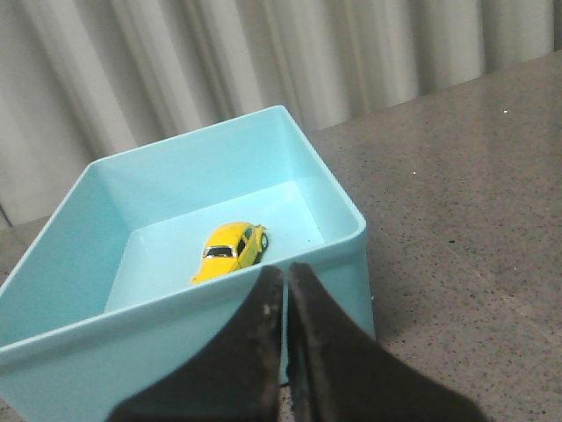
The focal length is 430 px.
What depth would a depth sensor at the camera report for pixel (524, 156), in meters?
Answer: 0.491
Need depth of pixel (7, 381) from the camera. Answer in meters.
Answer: 0.243
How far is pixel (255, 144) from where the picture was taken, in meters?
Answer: 0.529
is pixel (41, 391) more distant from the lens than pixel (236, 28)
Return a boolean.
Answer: False
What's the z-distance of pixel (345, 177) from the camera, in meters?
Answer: 0.551
